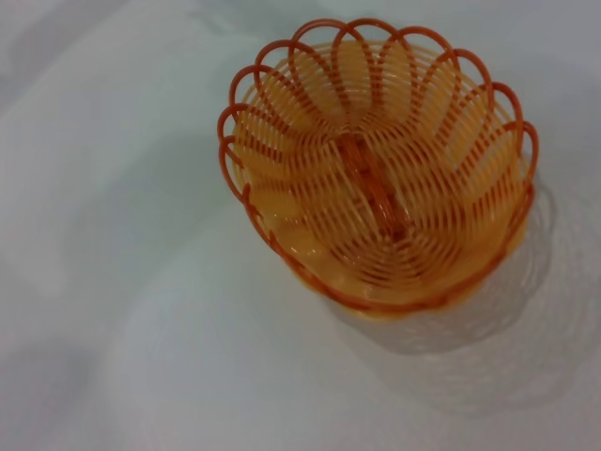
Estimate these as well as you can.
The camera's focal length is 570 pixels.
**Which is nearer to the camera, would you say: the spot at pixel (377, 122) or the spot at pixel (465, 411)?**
The spot at pixel (465, 411).

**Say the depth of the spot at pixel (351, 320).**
Roughly 27.9 cm.

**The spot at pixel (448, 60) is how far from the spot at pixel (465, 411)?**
Roughly 17.5 cm.

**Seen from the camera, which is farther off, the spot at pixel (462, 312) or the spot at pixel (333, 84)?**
The spot at pixel (333, 84).

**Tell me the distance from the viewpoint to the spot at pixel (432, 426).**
Roughly 24.2 cm.

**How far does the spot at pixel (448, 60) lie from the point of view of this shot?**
Roughly 30.0 cm.

